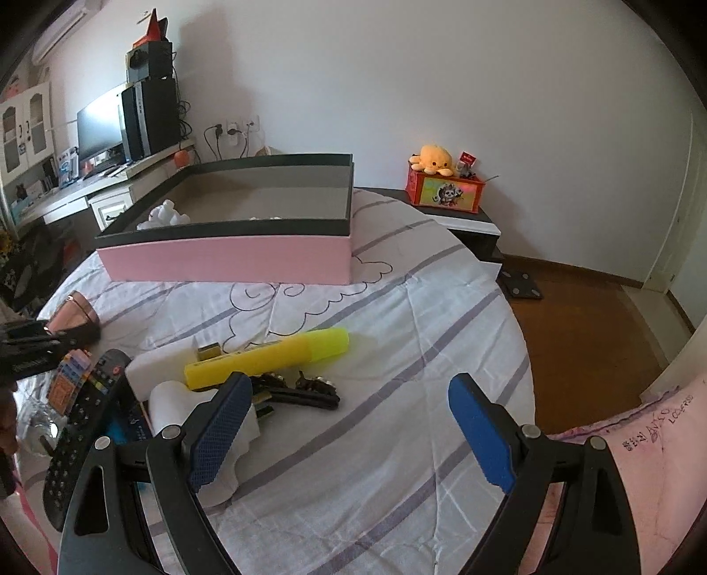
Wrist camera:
(1) Taking the spot at pixel (x=523, y=444) as the reference, how far behind it is the spot at pixel (x=418, y=523) in depth?
a: 35 mm
b: 18 mm
Solution: a
(2) Estimate the distance that separates the spot at pixel (x=290, y=91) and the spot at pixel (x=277, y=214).
a: 1068 mm
b: 189 mm
c: 336 mm
d: 599 mm
Solution: a
(3) Estimate the camera's range to the spot at pixel (x=130, y=204).
a: 746 mm
b: 369 mm
Solution: a
